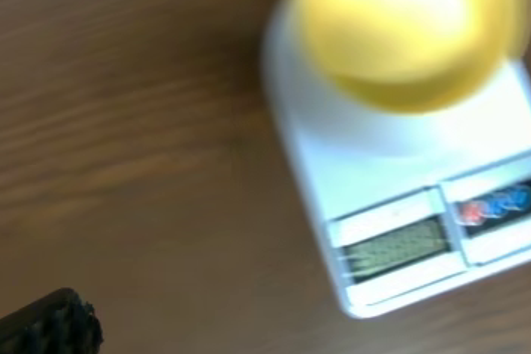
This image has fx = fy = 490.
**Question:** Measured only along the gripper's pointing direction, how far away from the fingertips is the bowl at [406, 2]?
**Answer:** 227 millimetres

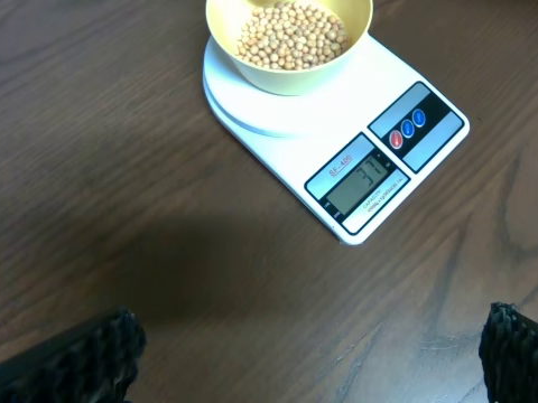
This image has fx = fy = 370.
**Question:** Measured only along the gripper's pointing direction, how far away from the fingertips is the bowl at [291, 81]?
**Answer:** 193 millimetres

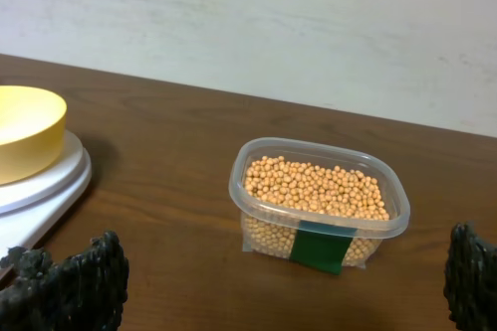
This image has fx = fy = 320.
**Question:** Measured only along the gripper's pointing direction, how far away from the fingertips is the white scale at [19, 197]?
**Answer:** 154 millimetres

